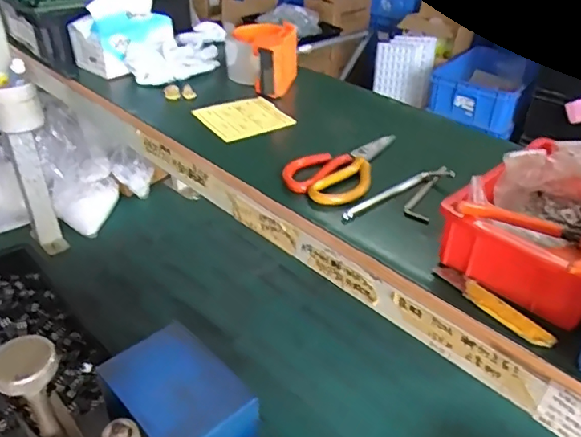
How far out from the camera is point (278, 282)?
1.16 metres

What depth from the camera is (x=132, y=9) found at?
864mm

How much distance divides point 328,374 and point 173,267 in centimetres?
44.2

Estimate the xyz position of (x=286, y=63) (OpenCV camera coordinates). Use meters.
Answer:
(-0.005, -0.232, 0.790)

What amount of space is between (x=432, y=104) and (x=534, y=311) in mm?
2490

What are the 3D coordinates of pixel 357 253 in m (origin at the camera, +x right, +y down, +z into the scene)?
(0.061, 0.032, 0.480)

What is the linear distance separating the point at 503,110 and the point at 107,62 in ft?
7.39

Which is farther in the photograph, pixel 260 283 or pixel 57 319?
pixel 260 283

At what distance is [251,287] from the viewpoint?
3.784 ft

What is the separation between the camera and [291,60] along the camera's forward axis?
2.635 feet

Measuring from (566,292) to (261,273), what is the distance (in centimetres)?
83.4

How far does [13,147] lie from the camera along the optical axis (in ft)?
3.61

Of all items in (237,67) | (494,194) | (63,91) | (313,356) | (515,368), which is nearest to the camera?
(515,368)

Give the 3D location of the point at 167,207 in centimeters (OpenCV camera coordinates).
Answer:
(-32.1, -2.8, 136.9)

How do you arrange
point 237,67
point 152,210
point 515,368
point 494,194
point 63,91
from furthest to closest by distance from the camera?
1. point 152,210
2. point 63,91
3. point 237,67
4. point 494,194
5. point 515,368

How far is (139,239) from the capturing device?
4.108 ft

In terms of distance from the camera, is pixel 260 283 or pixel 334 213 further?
pixel 260 283

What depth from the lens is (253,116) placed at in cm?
71.2

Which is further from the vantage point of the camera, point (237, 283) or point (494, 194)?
point (237, 283)

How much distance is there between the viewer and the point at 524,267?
0.41 meters

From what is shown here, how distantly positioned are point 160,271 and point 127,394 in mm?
696

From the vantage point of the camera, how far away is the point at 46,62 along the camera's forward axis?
35.92 inches

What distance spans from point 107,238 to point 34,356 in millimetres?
861
